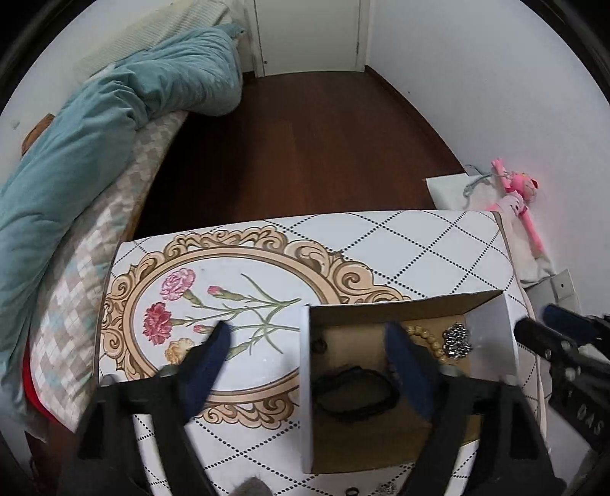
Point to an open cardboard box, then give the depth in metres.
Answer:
(307,385), 0.129 metres

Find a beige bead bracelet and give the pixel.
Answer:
(427, 337)

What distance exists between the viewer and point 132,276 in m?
0.241

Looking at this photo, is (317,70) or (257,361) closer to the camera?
(257,361)

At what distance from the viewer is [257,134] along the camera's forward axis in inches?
41.32

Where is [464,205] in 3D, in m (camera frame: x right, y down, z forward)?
(0.459, -0.158, 0.562)

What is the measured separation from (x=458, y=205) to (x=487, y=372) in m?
0.546

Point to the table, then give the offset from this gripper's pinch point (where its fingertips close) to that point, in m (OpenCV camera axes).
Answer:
[419, 244], offset (0.130, -0.051, 0.119)

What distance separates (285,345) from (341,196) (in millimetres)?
722

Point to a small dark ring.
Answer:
[318,346]

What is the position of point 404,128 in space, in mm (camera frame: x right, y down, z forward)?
(532, -710, 1060)

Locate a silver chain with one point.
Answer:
(456, 342)

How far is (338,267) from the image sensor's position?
0.788 ft

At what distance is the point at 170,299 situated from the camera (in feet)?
0.749

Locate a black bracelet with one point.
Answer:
[357,393]

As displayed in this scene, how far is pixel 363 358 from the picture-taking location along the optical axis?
0.197 meters

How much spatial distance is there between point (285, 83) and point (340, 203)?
1252 millimetres

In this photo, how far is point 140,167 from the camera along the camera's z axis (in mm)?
364

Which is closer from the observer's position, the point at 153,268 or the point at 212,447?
the point at 212,447

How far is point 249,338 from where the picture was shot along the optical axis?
210mm

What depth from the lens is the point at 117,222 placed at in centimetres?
29.7

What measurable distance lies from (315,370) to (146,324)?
193 millimetres

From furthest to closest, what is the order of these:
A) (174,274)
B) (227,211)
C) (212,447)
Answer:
(227,211), (174,274), (212,447)
